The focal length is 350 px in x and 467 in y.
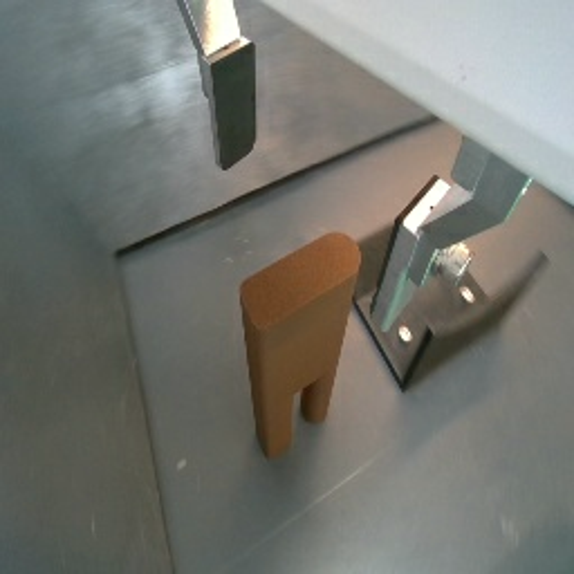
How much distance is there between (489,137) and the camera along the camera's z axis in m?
0.07

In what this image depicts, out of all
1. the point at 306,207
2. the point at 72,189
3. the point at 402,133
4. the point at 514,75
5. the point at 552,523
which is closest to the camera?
the point at 514,75

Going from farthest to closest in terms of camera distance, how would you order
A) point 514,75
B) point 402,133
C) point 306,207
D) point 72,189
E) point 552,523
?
point 402,133
point 306,207
point 72,189
point 552,523
point 514,75

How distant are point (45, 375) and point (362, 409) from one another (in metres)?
0.24

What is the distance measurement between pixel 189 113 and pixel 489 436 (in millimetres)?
368

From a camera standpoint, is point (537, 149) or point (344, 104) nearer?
point (537, 149)

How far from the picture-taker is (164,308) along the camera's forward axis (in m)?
0.34

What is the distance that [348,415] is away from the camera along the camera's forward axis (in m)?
0.30

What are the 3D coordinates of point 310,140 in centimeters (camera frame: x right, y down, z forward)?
(3.6, -13.4, 41.9)

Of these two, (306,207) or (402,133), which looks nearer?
(306,207)

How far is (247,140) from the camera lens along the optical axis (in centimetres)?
15.5

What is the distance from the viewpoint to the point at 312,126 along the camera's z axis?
1.375ft

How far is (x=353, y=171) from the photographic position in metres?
0.43

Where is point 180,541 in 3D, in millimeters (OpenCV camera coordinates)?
(-73, 138, 254)

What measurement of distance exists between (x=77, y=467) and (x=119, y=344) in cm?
9.5

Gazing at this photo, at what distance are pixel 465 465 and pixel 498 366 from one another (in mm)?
83

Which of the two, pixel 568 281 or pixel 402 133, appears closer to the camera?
pixel 568 281

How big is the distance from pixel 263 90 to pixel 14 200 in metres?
0.26

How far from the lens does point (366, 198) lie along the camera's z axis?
0.41 meters

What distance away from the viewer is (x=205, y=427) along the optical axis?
0.29 metres

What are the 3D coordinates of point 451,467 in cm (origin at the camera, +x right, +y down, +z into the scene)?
(13.6, 10.6, 27.7)

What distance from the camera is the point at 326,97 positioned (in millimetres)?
422

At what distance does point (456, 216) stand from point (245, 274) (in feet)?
0.93
